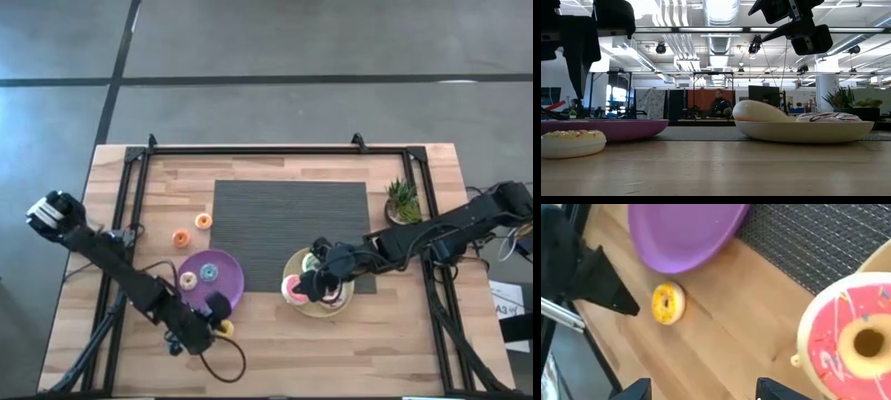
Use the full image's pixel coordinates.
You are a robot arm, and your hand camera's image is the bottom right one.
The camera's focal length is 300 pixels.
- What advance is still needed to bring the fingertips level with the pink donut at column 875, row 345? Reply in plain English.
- The forward offset of the pink donut at column 875, row 345 from the gripper's fingertips along the gripper's axis is 7 cm.
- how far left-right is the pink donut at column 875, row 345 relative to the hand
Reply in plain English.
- With respect to the gripper tips, the lateral displacement of the pink donut at column 875, row 345 is 10 cm right.
